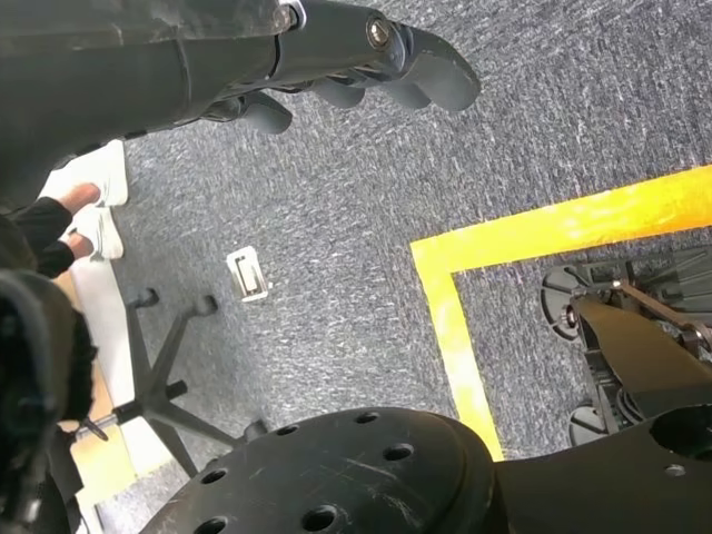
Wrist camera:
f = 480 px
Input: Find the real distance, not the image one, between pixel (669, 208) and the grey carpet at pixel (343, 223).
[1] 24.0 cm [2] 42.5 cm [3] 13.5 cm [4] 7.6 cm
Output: 2
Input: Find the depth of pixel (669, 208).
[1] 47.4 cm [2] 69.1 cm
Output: 1
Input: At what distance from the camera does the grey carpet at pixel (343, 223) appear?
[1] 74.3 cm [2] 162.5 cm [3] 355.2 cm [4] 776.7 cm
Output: 1
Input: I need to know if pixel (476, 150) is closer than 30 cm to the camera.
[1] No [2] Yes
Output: 1
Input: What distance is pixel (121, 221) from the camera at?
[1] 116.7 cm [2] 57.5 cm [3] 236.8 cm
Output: 1
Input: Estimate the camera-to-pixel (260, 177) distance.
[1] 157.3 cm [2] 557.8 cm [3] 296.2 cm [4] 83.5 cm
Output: 4
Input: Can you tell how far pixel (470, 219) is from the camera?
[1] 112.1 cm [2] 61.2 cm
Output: 2
